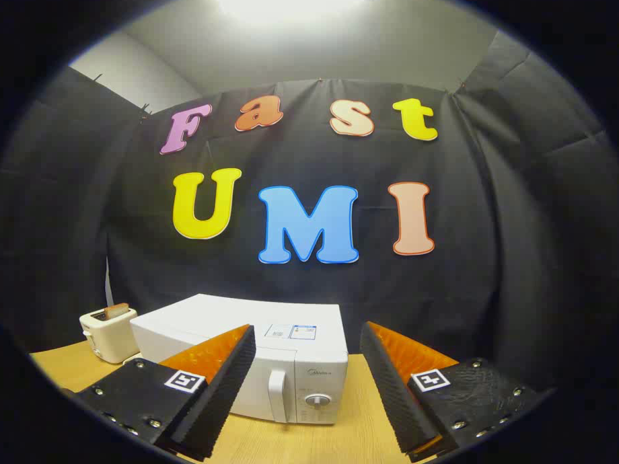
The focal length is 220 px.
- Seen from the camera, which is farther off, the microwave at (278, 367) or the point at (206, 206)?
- the point at (206, 206)
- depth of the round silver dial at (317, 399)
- 232 mm
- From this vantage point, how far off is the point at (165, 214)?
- 784 mm
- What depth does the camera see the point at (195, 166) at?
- 807 mm
